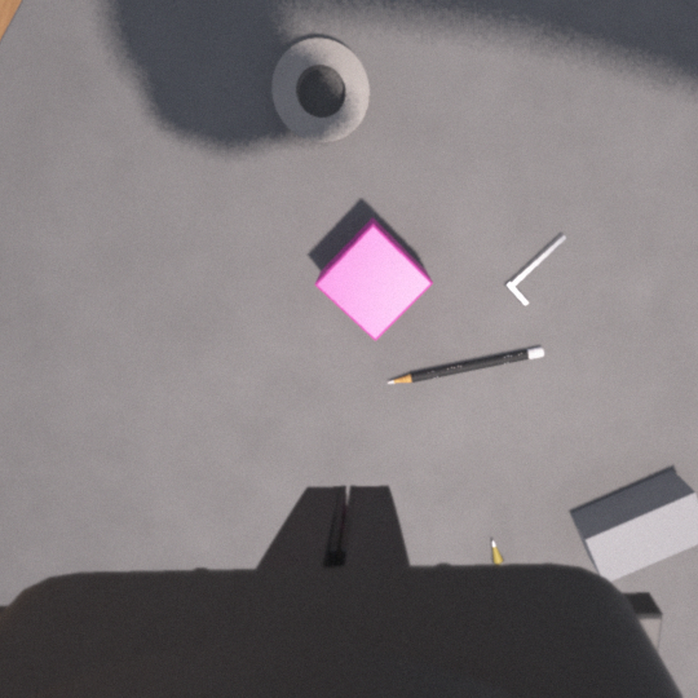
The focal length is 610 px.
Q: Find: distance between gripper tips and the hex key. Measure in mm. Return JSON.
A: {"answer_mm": 346}
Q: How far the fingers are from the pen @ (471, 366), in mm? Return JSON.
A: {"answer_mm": 338}
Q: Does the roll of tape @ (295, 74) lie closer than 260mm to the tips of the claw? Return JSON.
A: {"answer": false}
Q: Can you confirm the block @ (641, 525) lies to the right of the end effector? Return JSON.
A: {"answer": true}
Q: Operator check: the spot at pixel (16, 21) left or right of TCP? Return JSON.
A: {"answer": "left"}
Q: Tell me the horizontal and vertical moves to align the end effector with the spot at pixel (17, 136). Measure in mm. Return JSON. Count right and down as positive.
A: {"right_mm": -239, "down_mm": -101}
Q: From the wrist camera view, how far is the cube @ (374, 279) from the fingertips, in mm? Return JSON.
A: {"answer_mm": 273}
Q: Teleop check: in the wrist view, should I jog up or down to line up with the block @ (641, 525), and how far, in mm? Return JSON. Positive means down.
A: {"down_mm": 189}
